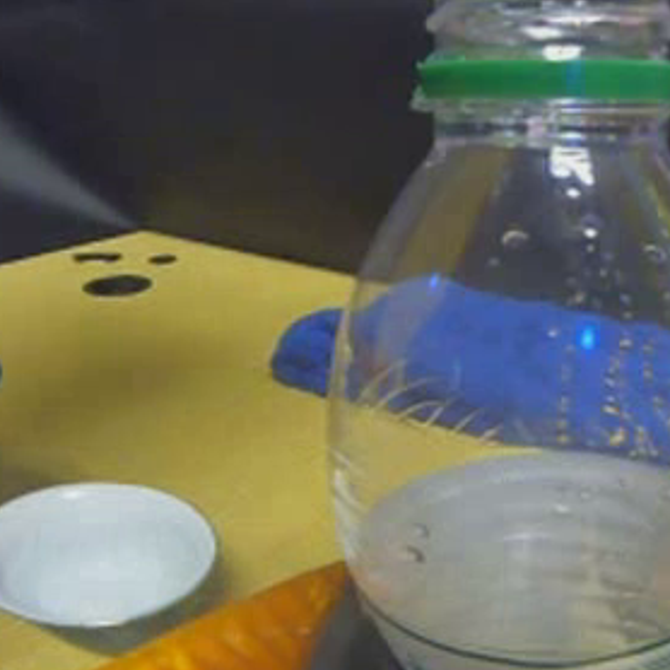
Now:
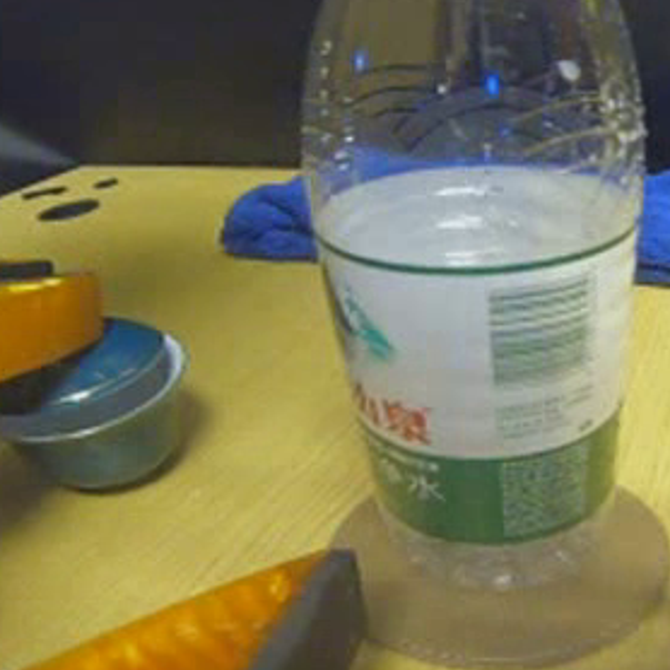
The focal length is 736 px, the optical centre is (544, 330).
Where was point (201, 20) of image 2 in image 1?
[292, 103]
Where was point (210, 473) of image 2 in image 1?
hidden
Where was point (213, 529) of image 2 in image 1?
out of view
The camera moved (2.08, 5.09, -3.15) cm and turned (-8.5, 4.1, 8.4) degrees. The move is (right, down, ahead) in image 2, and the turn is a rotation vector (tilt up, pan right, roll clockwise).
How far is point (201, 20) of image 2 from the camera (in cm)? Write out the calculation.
Match in image 1: (292, 103)
Lens distortion: too large to triangulate
Depth ≈ 49.5 cm
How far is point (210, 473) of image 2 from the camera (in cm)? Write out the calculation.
Match in image 1: hidden, so can't triangulate
Depth ≈ 23.6 cm
